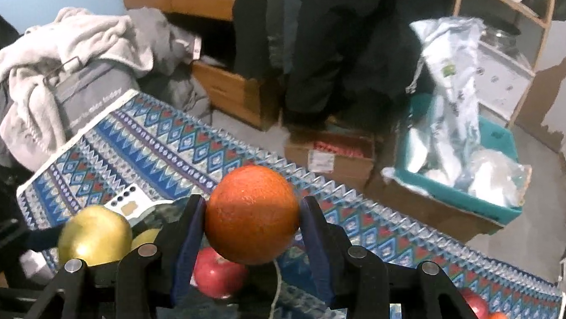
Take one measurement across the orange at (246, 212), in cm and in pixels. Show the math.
Actual size ~ 4.0 cm
Endpoints: (212, 194), (292, 237)
Apparent size = sqrt((292 - 212)**2 + (237 - 194)**2) = 91 px
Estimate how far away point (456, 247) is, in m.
0.271
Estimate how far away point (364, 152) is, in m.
0.710
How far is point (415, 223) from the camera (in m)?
0.314
